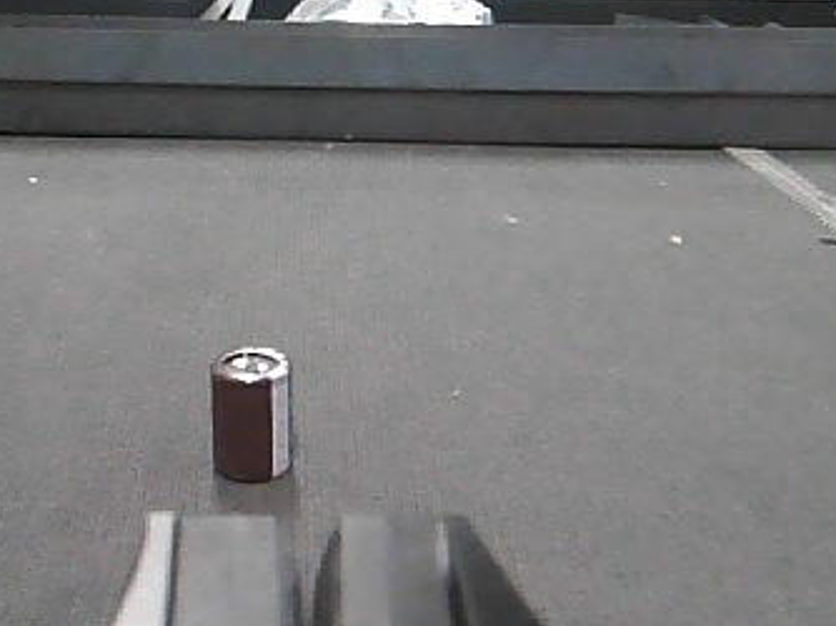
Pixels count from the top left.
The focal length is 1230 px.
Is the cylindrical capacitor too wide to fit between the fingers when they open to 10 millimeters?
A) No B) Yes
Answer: B
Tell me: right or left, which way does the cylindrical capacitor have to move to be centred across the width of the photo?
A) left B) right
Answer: B
